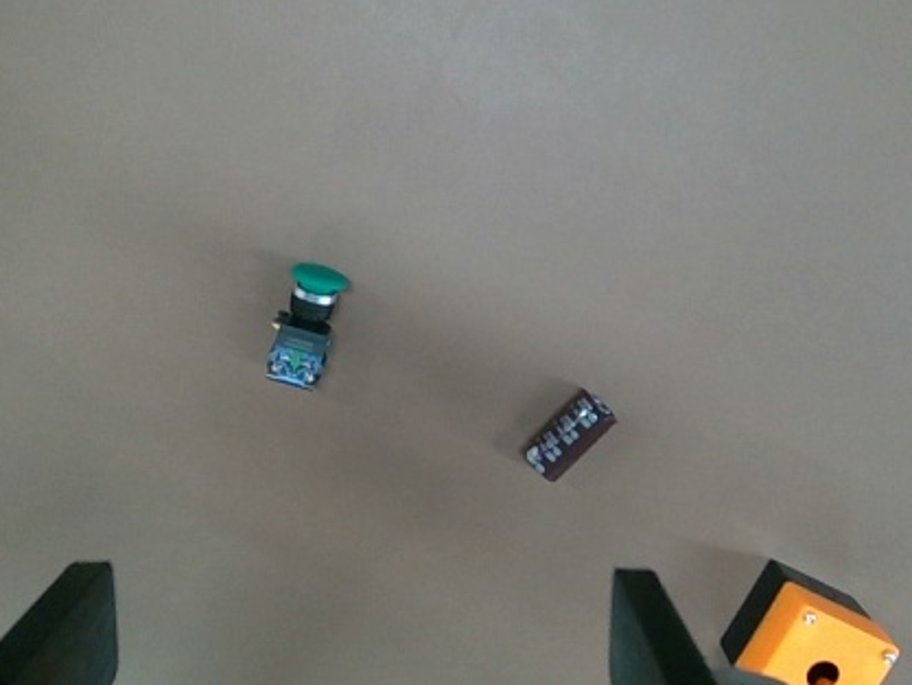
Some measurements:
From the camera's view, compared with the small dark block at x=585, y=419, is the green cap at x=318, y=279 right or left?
left
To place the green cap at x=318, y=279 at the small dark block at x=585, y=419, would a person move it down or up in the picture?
down
